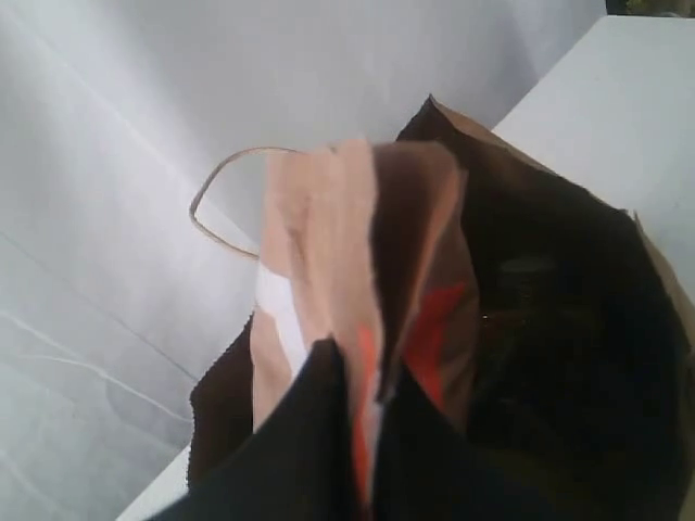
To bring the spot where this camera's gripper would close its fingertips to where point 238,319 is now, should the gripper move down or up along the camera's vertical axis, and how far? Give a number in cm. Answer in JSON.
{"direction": "down", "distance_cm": 7.2}

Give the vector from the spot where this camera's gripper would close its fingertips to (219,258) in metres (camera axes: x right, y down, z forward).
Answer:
(-0.149, -0.006, 0.504)

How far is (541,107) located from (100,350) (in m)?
0.60

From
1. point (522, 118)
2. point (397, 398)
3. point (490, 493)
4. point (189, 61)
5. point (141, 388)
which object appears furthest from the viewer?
point (522, 118)

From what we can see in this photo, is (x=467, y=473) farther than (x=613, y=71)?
No

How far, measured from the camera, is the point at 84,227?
53.3cm

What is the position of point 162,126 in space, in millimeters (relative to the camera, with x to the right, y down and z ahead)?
(-181, -108, 528)

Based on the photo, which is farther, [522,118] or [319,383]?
[522,118]

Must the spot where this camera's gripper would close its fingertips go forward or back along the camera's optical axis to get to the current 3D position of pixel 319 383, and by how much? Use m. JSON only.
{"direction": "back", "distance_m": 0.026}

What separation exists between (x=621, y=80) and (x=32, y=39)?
0.62 metres

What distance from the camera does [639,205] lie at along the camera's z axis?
514mm

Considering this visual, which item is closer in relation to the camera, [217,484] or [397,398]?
[217,484]

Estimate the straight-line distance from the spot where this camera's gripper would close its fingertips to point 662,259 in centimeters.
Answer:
43.8

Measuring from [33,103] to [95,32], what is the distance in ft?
0.27

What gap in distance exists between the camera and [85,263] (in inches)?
21.54

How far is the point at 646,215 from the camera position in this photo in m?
0.50

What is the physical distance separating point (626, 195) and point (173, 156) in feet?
1.49

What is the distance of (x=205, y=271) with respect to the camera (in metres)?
0.62

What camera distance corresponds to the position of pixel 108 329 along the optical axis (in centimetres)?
58.5

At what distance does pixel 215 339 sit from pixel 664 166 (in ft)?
1.73

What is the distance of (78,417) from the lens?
601 mm

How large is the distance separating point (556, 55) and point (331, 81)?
15.36 inches

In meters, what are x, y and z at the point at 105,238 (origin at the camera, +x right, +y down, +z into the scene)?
(-0.245, 0.002, 0.549)

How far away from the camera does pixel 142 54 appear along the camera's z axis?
49.4 centimetres

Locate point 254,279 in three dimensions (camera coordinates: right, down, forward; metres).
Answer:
(-0.112, 0.053, 0.655)

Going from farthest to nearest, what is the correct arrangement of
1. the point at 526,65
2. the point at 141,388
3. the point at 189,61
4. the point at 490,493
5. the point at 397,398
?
the point at 526,65, the point at 141,388, the point at 189,61, the point at 397,398, the point at 490,493

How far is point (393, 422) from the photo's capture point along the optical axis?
0.08m
